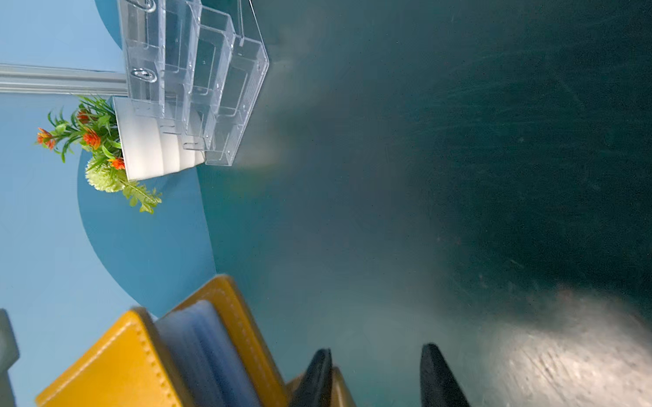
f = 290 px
Prompt: I need to know: is the card holder seen at (125,398) over 22 centimeters from the camera? (yes/no)
Response: no

Prompt: I need to know: is point (366,39) over 30 centimeters from the camera? (yes/no)
Response: no

Prompt: I need to know: is point (327,352) over 5 centimeters from the camera? (yes/no)
Response: yes

Prompt: I need to know: is point (486,262) over 16 centimeters from the camera? (yes/no)
Response: no

Prompt: I need to know: is point (339,49) over 30 centimeters from the camera? (yes/no)
Response: no

Prompt: I need to know: is point (596,286) over 20 centimeters from the camera? (yes/no)
Response: no

